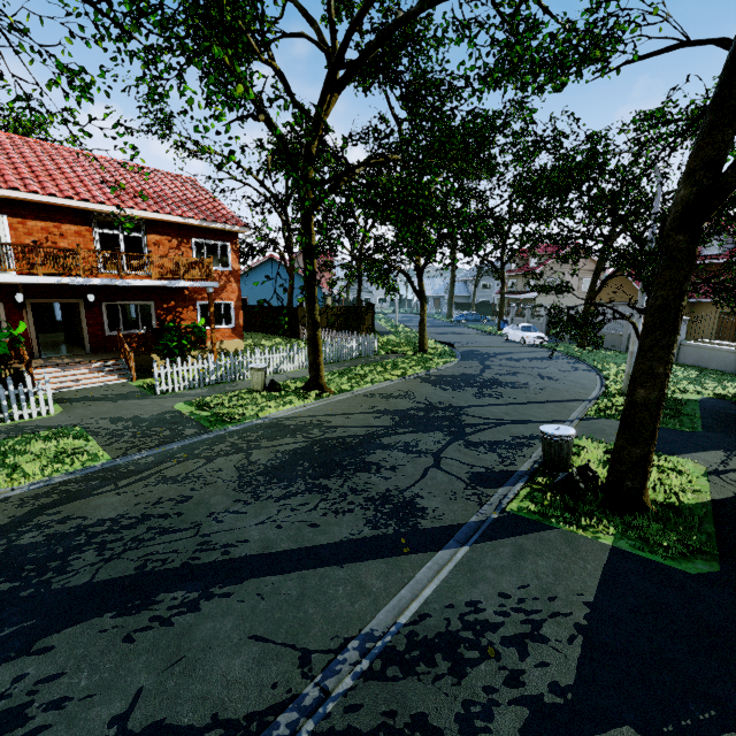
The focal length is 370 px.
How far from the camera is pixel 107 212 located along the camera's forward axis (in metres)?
15.0

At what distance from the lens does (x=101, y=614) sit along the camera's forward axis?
4.22 metres

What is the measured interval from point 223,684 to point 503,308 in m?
37.1

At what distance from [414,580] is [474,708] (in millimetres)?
1620

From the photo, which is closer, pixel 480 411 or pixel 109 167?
pixel 480 411

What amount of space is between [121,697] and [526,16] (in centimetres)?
1219

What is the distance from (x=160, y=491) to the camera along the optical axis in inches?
268

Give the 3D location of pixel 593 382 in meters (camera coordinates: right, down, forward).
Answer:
(9.90, 0.63, 16.12)

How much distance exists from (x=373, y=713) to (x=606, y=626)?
107 inches

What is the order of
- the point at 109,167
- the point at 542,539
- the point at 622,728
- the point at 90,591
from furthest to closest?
1. the point at 109,167
2. the point at 542,539
3. the point at 90,591
4. the point at 622,728

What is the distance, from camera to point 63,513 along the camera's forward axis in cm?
611

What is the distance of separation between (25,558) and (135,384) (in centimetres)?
955

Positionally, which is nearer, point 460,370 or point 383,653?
point 383,653

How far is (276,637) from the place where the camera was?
3982 mm

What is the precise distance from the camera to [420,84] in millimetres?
11375

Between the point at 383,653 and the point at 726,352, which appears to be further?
the point at 726,352

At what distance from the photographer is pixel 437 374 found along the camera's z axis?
17.2 meters

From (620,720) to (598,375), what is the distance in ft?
56.1

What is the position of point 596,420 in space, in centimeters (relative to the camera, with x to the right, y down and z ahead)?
(687, 158, 1108)

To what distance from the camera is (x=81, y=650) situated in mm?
3803

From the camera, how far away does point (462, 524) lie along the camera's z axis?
602 cm

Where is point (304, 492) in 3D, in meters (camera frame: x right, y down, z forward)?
(-1.19, 2.32, 6.84)

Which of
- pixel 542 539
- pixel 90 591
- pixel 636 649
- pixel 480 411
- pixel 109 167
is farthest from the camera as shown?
pixel 109 167
